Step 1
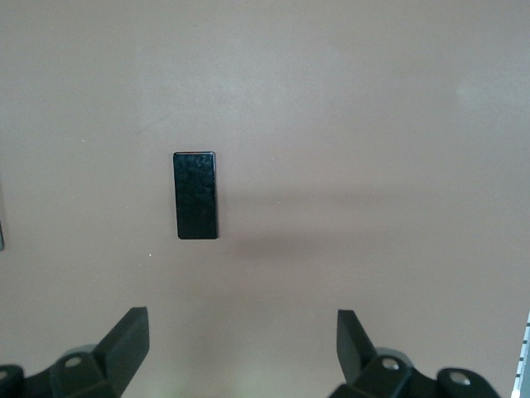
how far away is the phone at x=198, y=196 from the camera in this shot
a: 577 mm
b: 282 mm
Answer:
a
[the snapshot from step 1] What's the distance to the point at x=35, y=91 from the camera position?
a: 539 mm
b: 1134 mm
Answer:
a
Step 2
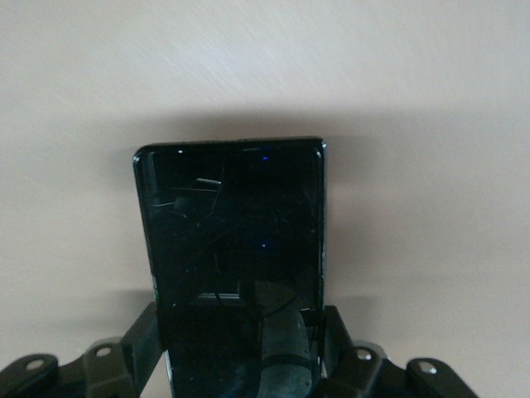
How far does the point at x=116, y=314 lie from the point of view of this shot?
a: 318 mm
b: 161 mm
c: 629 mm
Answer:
b
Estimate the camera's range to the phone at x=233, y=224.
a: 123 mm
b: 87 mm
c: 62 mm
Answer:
a
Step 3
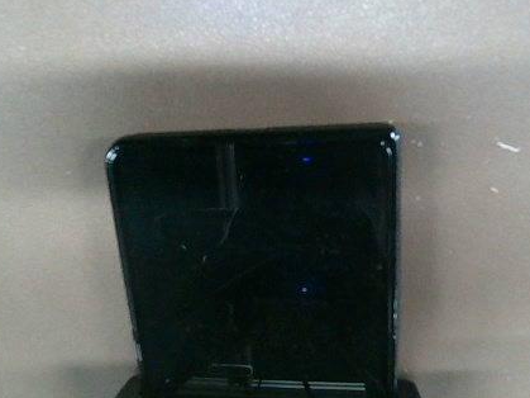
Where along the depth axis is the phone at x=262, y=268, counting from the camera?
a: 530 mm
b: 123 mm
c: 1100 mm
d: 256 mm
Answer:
b
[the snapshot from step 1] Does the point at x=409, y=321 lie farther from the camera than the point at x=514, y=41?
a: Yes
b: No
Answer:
a
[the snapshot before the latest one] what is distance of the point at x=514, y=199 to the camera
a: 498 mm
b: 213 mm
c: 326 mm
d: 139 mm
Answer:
d
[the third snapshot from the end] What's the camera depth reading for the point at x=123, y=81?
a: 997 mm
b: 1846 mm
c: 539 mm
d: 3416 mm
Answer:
c
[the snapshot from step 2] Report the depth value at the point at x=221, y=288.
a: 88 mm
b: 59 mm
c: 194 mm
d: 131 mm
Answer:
d
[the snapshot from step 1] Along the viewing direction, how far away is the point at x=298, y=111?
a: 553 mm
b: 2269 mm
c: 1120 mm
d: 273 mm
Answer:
a
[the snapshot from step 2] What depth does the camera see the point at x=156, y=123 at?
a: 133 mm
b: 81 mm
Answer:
a
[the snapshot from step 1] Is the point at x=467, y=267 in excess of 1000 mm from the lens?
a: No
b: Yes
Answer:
a
